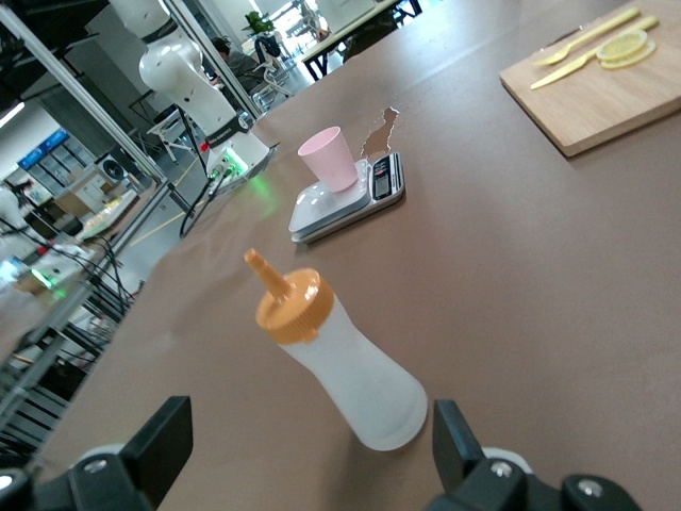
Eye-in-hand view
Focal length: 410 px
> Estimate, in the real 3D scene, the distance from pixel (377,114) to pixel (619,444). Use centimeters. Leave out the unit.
86.4
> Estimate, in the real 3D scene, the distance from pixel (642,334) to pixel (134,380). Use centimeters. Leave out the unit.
68.1
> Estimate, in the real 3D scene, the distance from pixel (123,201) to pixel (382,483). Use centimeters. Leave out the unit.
206.6
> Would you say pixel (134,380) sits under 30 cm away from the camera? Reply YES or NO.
NO
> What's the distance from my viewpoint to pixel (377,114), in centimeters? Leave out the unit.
98.1
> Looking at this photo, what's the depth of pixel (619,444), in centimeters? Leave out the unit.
25.4
